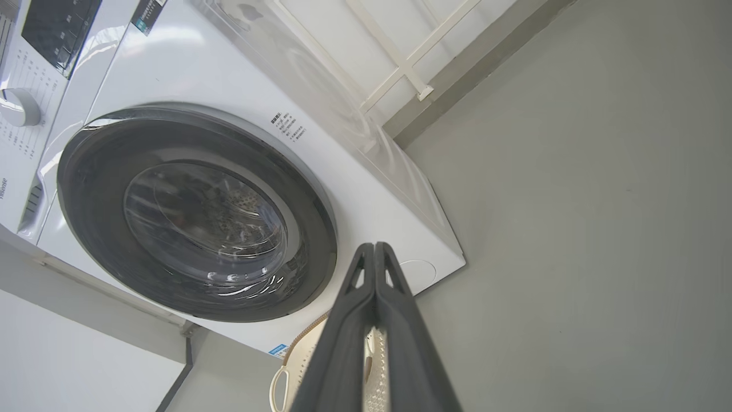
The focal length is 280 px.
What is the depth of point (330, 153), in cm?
42.3
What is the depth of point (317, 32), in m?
1.033
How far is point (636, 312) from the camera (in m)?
0.349
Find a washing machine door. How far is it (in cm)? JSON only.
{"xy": [311, 240], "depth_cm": 47.0}
